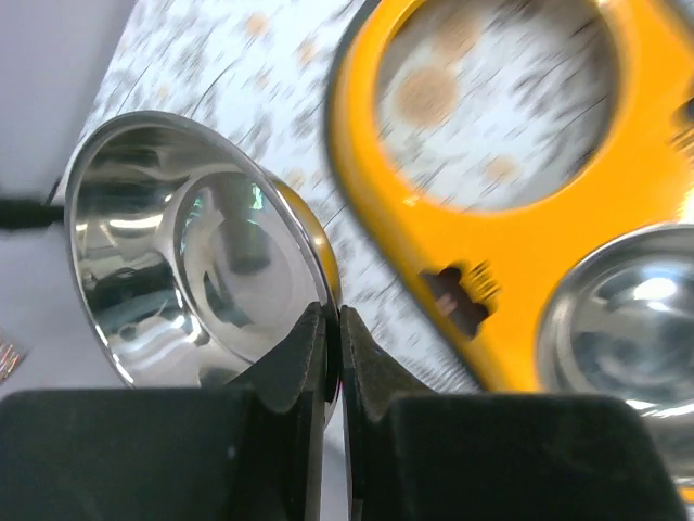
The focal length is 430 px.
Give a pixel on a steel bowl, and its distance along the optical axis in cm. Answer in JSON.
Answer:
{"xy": [184, 261], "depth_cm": 19.2}

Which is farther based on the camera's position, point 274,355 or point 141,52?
point 141,52

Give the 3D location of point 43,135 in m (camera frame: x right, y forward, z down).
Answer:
(-0.250, 0.357, -0.110)

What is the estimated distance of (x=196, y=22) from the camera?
1.078 feet

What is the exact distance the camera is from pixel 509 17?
0.259 metres

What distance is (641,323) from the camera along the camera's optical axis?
25.6 cm

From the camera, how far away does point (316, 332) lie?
0.112 m

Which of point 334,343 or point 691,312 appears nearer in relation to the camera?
point 334,343

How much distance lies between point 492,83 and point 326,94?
11.2 cm

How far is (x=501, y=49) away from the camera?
0.263 meters

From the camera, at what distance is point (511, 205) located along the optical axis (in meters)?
0.270

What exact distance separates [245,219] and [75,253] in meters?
0.070

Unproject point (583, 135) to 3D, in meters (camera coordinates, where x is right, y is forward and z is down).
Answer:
(0.147, 0.253, -0.078)

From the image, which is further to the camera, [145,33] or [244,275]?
[145,33]

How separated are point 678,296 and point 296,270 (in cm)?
22.9

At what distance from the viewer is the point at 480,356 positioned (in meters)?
0.257

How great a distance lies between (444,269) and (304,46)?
0.621 ft

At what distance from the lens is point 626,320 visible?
0.258 metres
